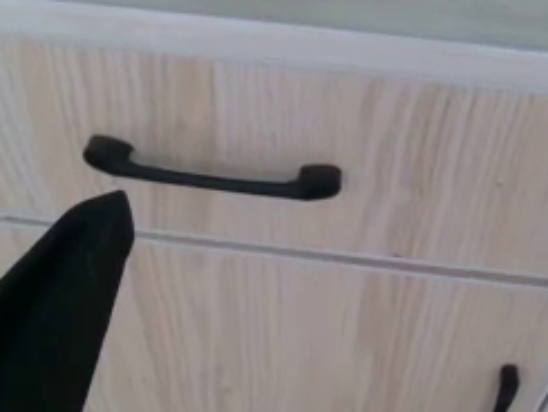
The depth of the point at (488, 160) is 35.0 centimeters.
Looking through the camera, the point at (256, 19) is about 32.5 centimeters away.
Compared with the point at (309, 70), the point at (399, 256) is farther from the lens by 8.1 centimeters.
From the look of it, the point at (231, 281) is 45.4 centimeters from the camera.
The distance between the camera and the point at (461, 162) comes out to 35.4 centimeters.
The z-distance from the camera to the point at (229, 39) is 32.9 centimeters.
